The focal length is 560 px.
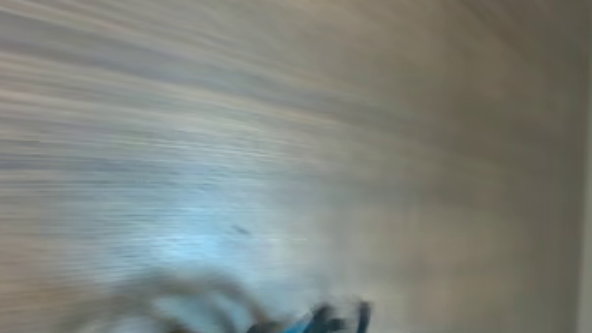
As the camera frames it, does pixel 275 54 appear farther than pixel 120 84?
Yes

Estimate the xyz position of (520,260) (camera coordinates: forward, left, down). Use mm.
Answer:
(576, -239, 99)

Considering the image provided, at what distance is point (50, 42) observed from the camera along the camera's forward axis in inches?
8.39

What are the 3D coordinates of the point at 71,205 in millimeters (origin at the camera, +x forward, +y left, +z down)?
(216, 86, 15)

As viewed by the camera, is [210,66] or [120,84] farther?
[210,66]

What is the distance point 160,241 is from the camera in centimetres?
24.6

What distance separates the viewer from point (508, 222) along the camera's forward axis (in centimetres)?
54.9

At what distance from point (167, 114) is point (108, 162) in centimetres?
3.6

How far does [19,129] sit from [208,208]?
0.091 metres

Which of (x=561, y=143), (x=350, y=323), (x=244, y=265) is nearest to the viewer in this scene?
(x=244, y=265)

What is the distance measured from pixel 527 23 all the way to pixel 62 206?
514 mm

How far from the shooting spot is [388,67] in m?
0.382

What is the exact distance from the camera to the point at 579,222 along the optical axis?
740 millimetres

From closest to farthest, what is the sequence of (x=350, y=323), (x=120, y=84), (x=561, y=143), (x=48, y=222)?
1. (x=48, y=222)
2. (x=120, y=84)
3. (x=350, y=323)
4. (x=561, y=143)

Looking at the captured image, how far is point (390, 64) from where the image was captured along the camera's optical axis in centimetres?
38.4

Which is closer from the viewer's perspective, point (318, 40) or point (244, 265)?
point (244, 265)

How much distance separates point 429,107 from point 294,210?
168mm

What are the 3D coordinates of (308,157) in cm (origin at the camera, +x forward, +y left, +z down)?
(32.1, -0.7, -0.5)

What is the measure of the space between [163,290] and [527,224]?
46.4cm

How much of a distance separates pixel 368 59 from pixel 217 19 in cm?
12.5

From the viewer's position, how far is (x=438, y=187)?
436mm

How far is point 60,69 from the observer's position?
0.707 feet

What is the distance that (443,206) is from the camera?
0.444m
